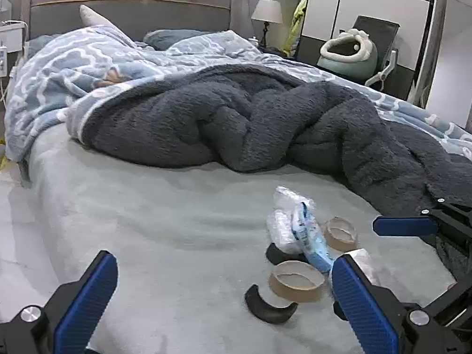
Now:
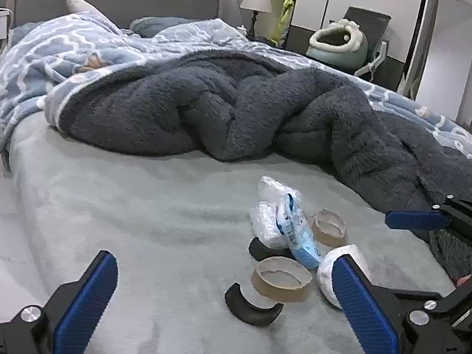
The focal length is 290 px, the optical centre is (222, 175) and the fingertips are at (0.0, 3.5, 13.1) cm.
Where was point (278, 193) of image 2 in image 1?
[292, 202]
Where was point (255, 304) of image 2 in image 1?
[272, 303]
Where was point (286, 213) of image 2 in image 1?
[300, 220]
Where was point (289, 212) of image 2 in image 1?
[303, 219]
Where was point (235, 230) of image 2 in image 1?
[253, 237]
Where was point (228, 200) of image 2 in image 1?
[245, 209]
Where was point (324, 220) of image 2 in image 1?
[336, 226]
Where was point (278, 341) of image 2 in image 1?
[293, 337]
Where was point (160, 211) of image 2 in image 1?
[182, 219]
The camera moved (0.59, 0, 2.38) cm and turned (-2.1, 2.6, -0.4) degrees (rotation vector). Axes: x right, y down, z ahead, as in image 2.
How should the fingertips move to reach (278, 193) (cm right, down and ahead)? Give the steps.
In image 1: (292, 202)
Lens distortion: small
Corrected for the turn = (292, 202) rotated by (2.1, -2.6, 0.4) degrees = (278, 192)
Disparity in y = 192 − 193 = -1 px, too small to triangulate
Depth by eye ≈ 36.1 cm
Right of the camera = (x − centre x) × depth / focal length = (278 − 222) × 36.1 / 290 = 7.0 cm
Down from the camera = (y − centre y) × depth / focal length = (193 − 175) × 36.1 / 290 = 2.2 cm
From the fingertips = (right, down, depth) − fingertips = (7.0, 2.2, 36.1) − (0.0, 3.5, 13.1) = (7.0, -1.3, 23.0) cm
Would closing now pinch that exact spot? no
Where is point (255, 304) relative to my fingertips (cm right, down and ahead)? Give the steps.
In image 1: (272, 303)
Lens distortion: too large to triangulate
Depth by eye ≈ 25.0 cm
Right of the camera ≈ 3.1 cm
Down from the camera ≈ 12.0 cm
From the fingertips = (right, down, depth) − fingertips = (3.1, 12.0, 25.0) − (0.0, 3.5, 13.1) = (3.1, 8.5, 11.9) cm
Would closing now pinch that exact spot? no
